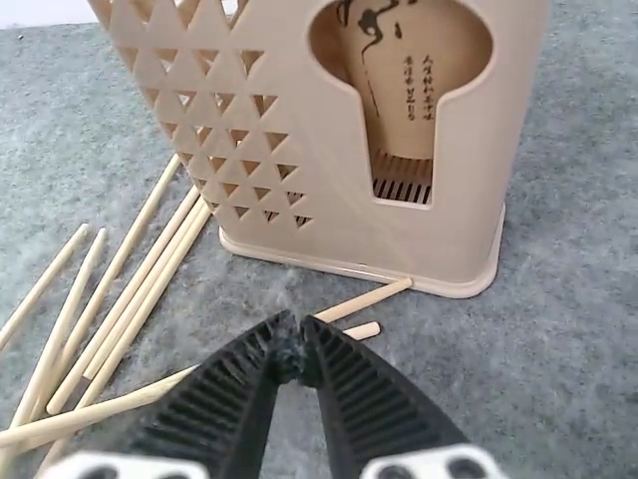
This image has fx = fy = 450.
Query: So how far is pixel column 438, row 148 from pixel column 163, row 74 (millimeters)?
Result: 97 millimeters
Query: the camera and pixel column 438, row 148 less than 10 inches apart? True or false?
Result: True
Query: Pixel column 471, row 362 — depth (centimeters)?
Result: 17.7 centimeters
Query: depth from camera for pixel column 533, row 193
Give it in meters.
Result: 0.218 meters
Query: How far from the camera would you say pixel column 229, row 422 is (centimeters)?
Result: 8.8 centimeters
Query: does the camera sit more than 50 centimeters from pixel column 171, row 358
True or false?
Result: False
